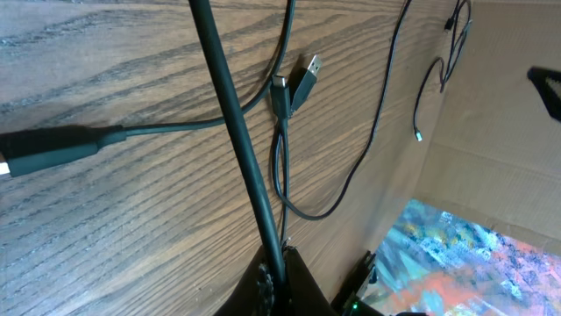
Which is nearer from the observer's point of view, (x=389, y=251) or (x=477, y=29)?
(x=477, y=29)

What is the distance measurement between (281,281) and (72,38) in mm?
107

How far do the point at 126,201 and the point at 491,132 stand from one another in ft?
2.995

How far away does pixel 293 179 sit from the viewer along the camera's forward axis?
259mm

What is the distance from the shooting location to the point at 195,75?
143mm

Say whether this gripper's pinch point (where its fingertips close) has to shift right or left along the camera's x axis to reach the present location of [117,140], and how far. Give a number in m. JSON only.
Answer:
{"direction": "left", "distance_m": 0.069}

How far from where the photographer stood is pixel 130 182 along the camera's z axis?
0.440 ft

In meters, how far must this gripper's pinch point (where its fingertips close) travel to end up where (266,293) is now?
0.029

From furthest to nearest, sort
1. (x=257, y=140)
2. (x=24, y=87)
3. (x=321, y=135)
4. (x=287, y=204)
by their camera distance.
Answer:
(x=321, y=135) > (x=287, y=204) > (x=257, y=140) > (x=24, y=87)

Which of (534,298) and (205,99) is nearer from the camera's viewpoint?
(205,99)

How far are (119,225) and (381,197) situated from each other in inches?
20.66

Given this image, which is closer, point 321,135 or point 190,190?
point 190,190

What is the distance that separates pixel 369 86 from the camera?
1.089ft

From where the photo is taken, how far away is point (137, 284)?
157mm

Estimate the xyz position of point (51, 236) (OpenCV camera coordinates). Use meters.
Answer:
(-0.093, 0.032, 0.114)

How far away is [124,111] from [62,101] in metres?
0.022

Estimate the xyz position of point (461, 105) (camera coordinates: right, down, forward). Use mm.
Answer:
(507, -148, 796)

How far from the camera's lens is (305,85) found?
21.1cm

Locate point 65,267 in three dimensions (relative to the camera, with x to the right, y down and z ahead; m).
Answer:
(-0.094, 0.047, 0.123)

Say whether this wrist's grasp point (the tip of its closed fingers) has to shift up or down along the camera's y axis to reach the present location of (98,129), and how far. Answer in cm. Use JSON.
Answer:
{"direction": "up", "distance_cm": 4.5}

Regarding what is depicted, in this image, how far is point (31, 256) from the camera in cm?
11.1

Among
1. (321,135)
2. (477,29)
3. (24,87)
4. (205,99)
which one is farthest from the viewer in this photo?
(477,29)

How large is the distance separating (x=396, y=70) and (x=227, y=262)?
33.2cm

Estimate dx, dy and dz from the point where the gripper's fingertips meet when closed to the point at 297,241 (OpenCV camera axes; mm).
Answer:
(19, 58, 218)

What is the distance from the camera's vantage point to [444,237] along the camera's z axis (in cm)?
96.9

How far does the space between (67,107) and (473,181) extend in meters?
0.986

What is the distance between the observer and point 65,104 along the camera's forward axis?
0.340 ft
